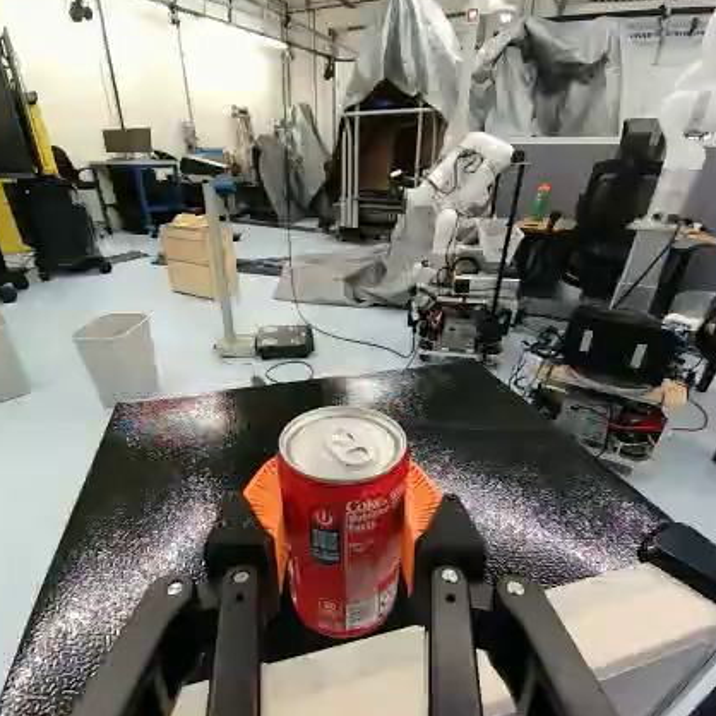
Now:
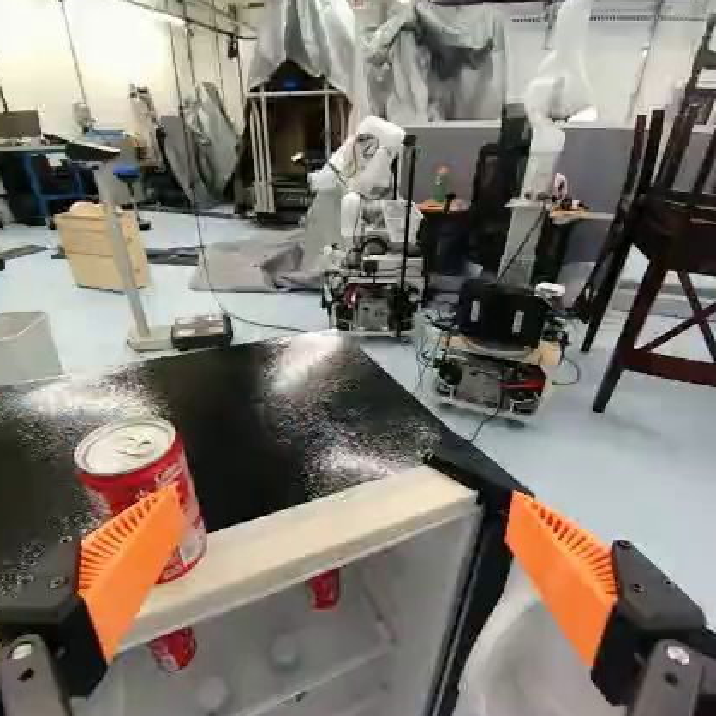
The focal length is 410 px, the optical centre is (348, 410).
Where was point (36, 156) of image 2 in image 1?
[146, 170]
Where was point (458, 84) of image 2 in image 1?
[565, 100]
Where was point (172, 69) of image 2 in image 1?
[270, 90]
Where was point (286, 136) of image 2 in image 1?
[376, 153]
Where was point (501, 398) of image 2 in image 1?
[606, 438]
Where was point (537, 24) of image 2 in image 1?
[647, 40]
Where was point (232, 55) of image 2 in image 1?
[328, 77]
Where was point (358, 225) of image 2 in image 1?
[452, 242]
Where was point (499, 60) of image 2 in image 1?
[613, 75]
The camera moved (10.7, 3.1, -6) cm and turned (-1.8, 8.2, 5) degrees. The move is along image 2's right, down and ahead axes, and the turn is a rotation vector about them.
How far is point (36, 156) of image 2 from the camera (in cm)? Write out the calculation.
In image 1: (146, 170)
Lens distortion: small
Corrected for the turn = (146, 170) rotated by (1.8, -8.2, -5) degrees = (38, 152)
Disparity in y = 152 - 156 = -4 px, too small to triangulate
Depth: about 513.0 cm
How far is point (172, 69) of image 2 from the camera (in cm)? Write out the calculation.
In image 1: (270, 90)
Lens distortion: small
Corrected for the turn = (270, 90) rotated by (1.8, -8.2, -5) degrees = (173, 65)
Disparity in y = 65 - 69 = -4 px, too small to triangulate
Depth: about 701.0 cm
